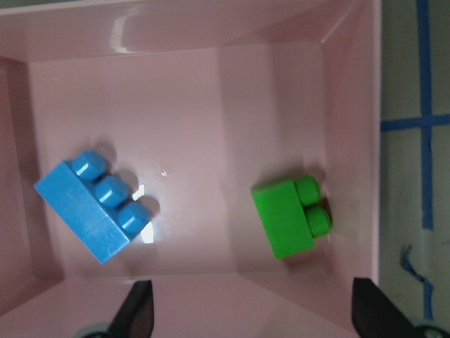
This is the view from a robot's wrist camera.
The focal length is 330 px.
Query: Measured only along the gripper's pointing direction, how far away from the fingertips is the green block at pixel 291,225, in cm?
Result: The green block at pixel 291,225: 12.4 centimetres.
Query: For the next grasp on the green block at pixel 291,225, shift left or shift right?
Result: Right.
